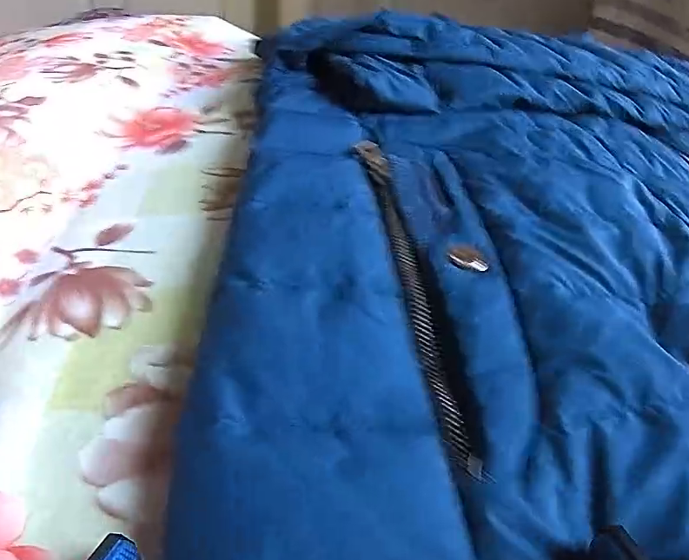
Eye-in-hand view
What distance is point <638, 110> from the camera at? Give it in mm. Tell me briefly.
Roughly 312 millimetres.

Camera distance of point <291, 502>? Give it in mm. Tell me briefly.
About 108 millimetres.

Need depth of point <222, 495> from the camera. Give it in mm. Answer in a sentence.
It's about 109 millimetres away.

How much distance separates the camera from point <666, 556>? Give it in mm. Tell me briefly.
Maybe 93 millimetres.

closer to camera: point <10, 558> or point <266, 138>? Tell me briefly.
Looks like point <10, 558>.

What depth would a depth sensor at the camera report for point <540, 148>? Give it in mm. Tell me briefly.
Roughly 254 millimetres from the viewpoint.

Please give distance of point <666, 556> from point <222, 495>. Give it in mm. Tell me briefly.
Close to 102 millimetres.

